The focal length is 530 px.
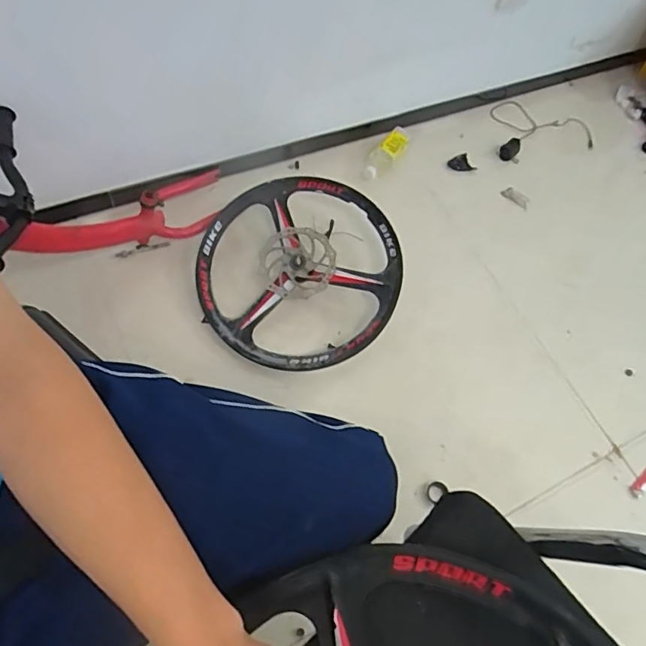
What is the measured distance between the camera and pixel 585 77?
1.663 m

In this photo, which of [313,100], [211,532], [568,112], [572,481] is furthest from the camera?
[568,112]

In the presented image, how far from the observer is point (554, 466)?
1.031 metres

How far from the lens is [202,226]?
1.118 meters

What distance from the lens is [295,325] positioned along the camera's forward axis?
1.130 meters

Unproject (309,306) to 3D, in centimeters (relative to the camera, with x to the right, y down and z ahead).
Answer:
(-2.8, -3.6, 113.8)

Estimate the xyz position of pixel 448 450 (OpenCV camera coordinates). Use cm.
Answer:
(24.4, 24.8, 103.5)

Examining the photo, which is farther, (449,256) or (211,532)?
(449,256)

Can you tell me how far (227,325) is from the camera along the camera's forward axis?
3.456 ft

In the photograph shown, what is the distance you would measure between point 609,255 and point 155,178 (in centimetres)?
112.3

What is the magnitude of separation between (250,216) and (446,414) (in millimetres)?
606

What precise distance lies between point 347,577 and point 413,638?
0.075 meters

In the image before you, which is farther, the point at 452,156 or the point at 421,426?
the point at 452,156

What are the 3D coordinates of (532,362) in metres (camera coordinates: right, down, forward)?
(0.464, 0.087, 1.174)

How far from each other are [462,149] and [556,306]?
48.0 centimetres

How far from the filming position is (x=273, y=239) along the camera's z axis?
1090 mm

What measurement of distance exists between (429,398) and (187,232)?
2.010ft

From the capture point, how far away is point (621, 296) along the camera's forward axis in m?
1.288

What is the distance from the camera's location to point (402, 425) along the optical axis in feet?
3.507

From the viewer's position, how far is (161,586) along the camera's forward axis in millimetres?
336

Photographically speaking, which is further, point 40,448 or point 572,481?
point 572,481

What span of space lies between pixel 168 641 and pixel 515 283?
1.133m

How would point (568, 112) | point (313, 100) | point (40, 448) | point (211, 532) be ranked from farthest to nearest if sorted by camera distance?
point (568, 112) > point (313, 100) > point (211, 532) > point (40, 448)
